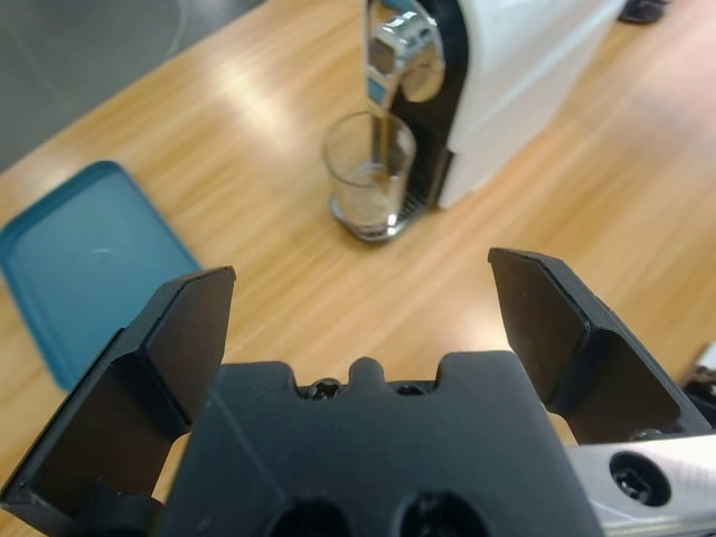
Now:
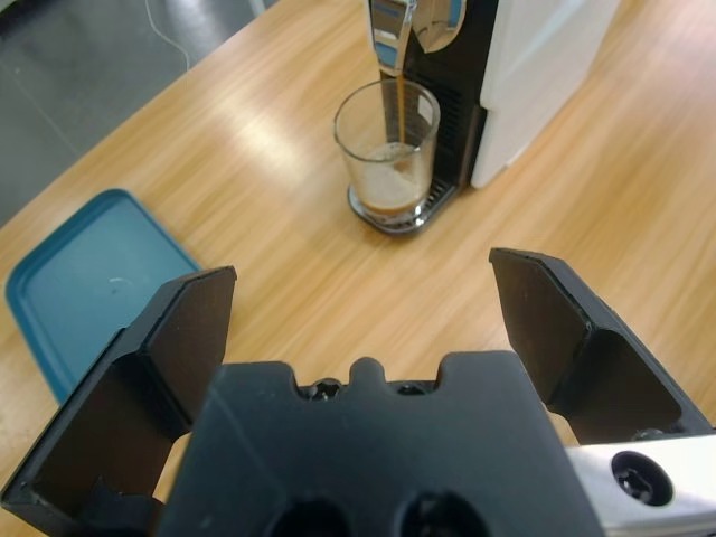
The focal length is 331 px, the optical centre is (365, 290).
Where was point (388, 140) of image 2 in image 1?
[371, 159]
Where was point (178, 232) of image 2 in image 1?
[167, 210]
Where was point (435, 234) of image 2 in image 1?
[403, 244]
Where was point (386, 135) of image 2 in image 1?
[369, 155]
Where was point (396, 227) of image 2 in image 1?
[369, 235]
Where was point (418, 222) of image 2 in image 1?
[390, 231]
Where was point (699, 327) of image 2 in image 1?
hidden
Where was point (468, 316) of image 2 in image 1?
[421, 319]
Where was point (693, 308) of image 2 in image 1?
hidden
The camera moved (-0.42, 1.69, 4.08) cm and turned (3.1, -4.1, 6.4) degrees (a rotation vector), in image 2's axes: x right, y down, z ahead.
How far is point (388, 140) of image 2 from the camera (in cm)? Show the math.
In image 1: (371, 159)
Lens distortion: small
With the camera's turn undone = (371, 159) rotated by (-3.1, 4.1, -6.4) degrees = (381, 178)
Shift in y = 178 - 140 = 38 px
Pixels from centre = 178 - 290 = -112 px
Depth = (focal length × move down - pixels from centre × move ahead) / shift = (331 × 1.69 - (-112) × 4.08) / 38 = (559.39 - (-456.96)) / 38 = 1016.35 / 38 = 26.7 cm
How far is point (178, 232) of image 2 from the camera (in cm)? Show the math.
In image 1: (167, 210)
Lens distortion: small
With the camera's turn undone = (167, 210) rotated by (-3.1, 4.1, -6.4) degrees = (193, 252)
Shift in y = 252 - 232 = 20 px
Pixels from centre = 252 - 290 = -38 px
Depth = (focal length × move down - pixels from centre × move ahead) / shift = (331 × 1.69 - (-38) × 4.08) / 20 = (559.39 - (-155.04)) / 20 = 714.43 / 20 = 35.7 cm
